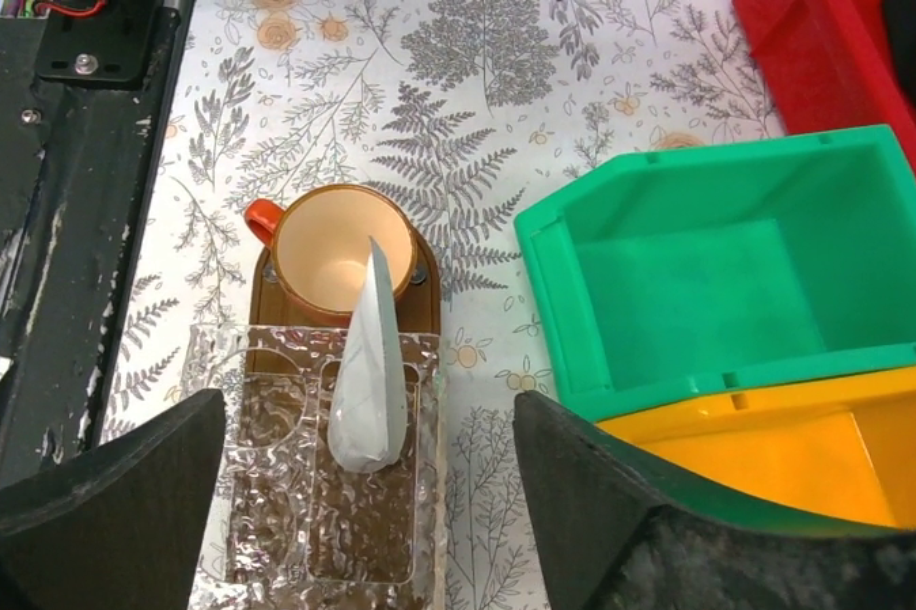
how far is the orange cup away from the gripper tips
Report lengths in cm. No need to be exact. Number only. 14
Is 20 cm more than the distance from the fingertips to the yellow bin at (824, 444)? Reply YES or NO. NO.
